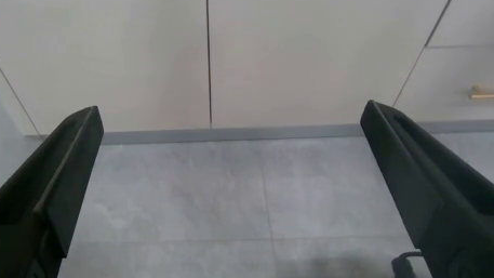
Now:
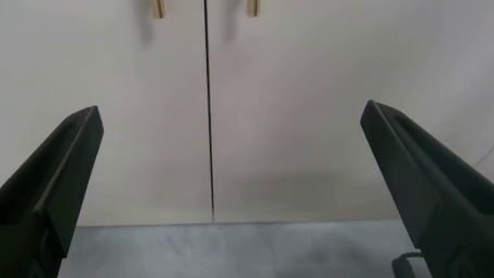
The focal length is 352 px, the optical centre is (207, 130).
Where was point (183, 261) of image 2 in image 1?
[186, 167]
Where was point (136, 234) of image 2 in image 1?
[147, 148]
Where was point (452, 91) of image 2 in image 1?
out of view
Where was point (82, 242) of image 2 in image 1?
[103, 154]
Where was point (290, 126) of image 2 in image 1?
[264, 19]
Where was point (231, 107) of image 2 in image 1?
[222, 0]
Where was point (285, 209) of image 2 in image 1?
[267, 109]
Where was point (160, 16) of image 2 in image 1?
out of view
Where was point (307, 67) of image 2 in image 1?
out of view
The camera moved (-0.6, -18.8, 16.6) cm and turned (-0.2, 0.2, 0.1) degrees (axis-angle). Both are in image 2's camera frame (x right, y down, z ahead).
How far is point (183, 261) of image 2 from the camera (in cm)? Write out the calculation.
Same point in image 1: (186, 167)
Lens distortion: small
Corrected for the turn = (186, 167) rotated by (0.2, -0.2, -0.1) degrees = (185, 166)
Disparity in y = 166 - 261 = -95 px
Pixels from centre = 166 - 130 = 36 px
Depth = (focal length * move down - pixels from centre * move ahead) / disparity = (352 * (-18.8) - 36 * 16.6) / (-95) = (-6617.6 - 597.6) / (-95) = -7215.2 / (-95) = 75.9 cm
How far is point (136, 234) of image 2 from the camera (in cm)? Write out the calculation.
Same point in image 1: (147, 148)
Lens distortion: small
Corrected for the turn = (147, 148) rotated by (0.2, -0.2, -0.1) degrees = (146, 147)
Disparity in y = 147 - 234 = -87 px
Pixels from centre = 147 - 130 = 17 px
Depth = (focal length * move down - pixels from centre * move ahead) / disparity = (352 * (-18.8) - 17 * 16.6) / (-87) = (-6617.6 - 282.2) / (-87) = -6899.8 / (-87) = 79.3 cm
